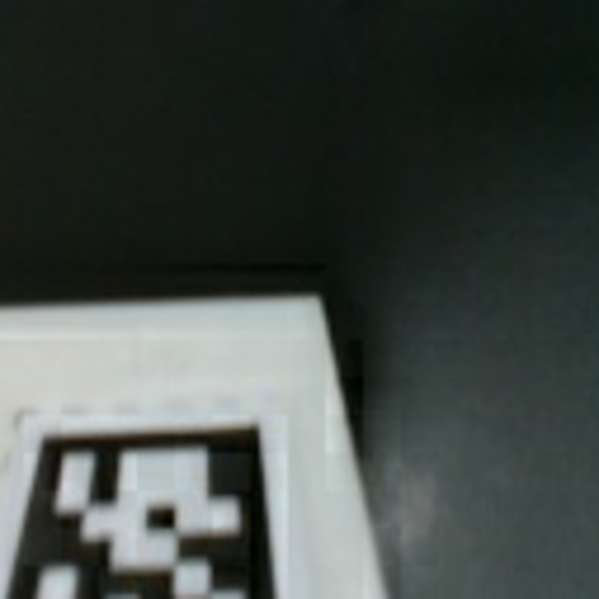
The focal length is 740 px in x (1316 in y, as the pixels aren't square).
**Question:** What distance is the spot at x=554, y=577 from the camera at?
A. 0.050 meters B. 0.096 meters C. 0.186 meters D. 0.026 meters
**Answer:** B.

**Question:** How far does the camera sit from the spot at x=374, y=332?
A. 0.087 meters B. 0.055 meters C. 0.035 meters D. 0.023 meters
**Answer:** A.

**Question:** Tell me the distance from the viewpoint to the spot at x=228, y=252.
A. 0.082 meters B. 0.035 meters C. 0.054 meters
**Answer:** A.

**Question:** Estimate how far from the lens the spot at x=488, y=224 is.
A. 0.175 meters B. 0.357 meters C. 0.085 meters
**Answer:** C.

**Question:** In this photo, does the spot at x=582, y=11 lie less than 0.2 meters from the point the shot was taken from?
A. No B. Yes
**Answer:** B.

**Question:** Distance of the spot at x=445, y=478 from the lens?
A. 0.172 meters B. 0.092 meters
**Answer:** B.

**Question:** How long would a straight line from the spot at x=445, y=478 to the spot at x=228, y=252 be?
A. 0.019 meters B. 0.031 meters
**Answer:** B.

